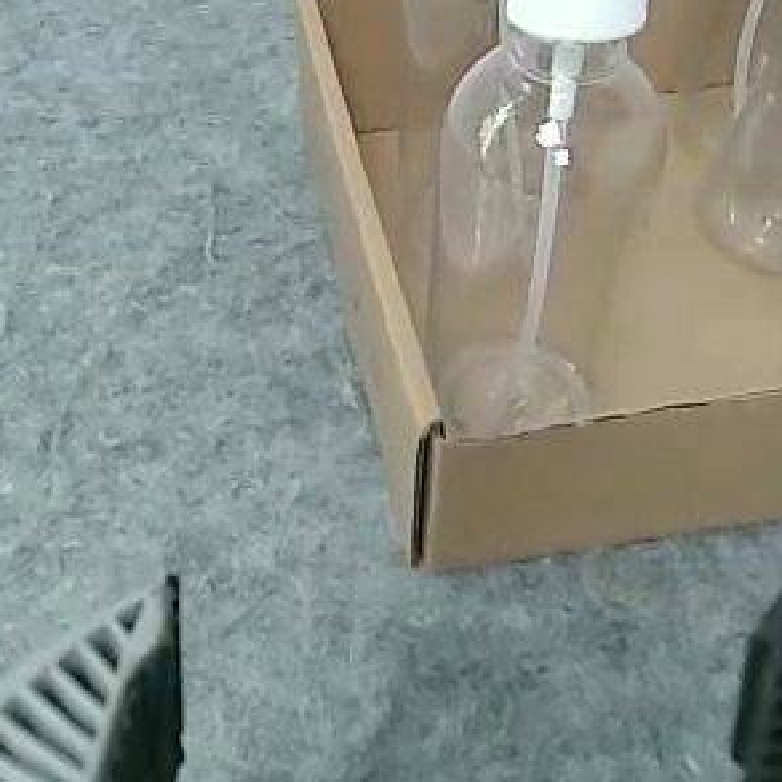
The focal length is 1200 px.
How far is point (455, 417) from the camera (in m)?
0.26
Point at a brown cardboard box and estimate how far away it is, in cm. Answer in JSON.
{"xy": [721, 439], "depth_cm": 22.9}
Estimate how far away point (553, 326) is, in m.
0.25
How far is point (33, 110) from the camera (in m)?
0.35
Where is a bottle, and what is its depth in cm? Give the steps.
Position in the image: (556, 124)
Endpoints: (457, 90), (659, 111)
Apparent size = sqrt((659 - 457)^2 + (111 - 90)^2) = 203 px
Physical size: about 3.7 cm
Depth = focal length * physical size / apparent size = 1200 * 3.7 / 203 = 21.9 cm
